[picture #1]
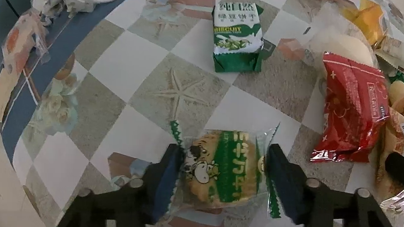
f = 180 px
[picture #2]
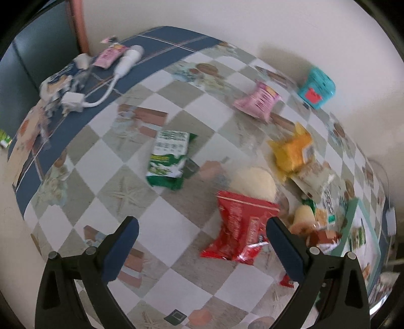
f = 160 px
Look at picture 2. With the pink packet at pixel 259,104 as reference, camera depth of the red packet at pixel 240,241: closer.
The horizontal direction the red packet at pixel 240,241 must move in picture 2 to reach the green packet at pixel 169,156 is left.
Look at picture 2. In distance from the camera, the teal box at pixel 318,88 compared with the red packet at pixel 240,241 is farther.
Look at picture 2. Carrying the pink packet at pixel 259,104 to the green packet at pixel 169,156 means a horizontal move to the left in the frame.
